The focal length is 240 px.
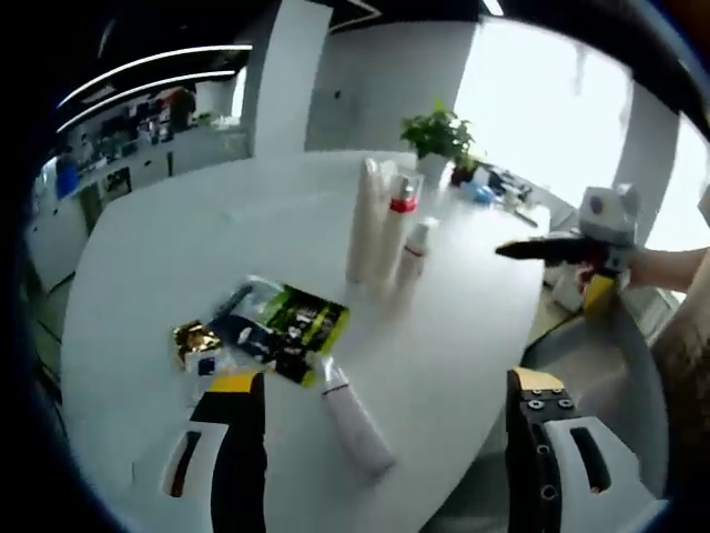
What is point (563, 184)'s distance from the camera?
156.6cm

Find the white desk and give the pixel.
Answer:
[166, 267]

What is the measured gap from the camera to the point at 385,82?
6.985ft

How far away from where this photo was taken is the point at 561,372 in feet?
0.733

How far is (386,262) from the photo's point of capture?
0.315 metres

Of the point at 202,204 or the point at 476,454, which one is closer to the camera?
the point at 476,454

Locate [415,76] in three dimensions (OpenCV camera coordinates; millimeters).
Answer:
(421, -2210, 1927)

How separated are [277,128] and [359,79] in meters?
1.226

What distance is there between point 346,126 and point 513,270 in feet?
9.944

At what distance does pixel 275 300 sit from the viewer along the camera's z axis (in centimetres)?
28.0

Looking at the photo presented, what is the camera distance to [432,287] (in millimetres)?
368

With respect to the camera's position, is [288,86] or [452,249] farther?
[288,86]

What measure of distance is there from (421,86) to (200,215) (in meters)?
2.634

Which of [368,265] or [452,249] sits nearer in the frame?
[368,265]

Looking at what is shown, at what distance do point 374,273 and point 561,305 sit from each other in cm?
206.1

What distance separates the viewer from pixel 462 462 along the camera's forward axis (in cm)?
16.0

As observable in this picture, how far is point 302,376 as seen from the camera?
210 mm

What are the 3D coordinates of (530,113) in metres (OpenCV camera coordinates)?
(1.446, -1.507, 1.483)
